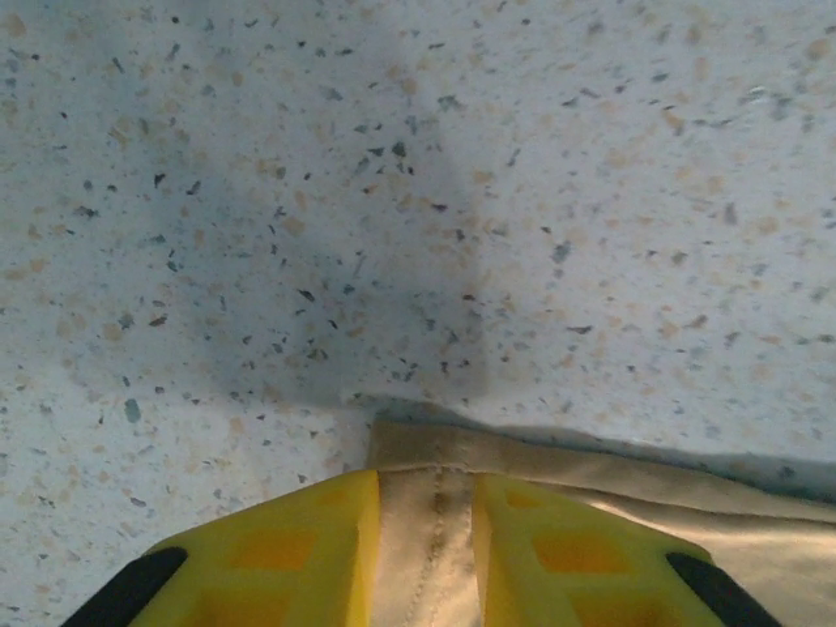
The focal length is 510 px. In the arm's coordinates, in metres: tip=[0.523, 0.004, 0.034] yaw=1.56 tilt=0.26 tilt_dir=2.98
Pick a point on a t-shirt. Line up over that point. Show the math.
T-shirt: pixel (425, 550)
Where the gripper would land: (422, 462)
Error right in the image: about 0.000 m
Error up in the image: about -0.022 m
Image right, in the arm's axes = (cos(yaw), sin(yaw)) = (cos(1.56), sin(1.56)) = (0.011, 1.000)
Image up, in the arm's axes = (-sin(yaw), cos(yaw)) = (-1.000, 0.011)
Move = error right * image right + error up * image up = 0.000 * (0.011, 1.000) + (-0.022) * (-1.000, 0.011) = (0.022, 0.000) m
Target = tip + move = (0.523, 0.004) + (0.022, 0.000) = (0.545, 0.004) m
Length of the move = sqrt(0.022^2 + 0.000^2) = 0.022 m
Lined up already (within 0.02 m)? 0.022 >= 0.02, so no
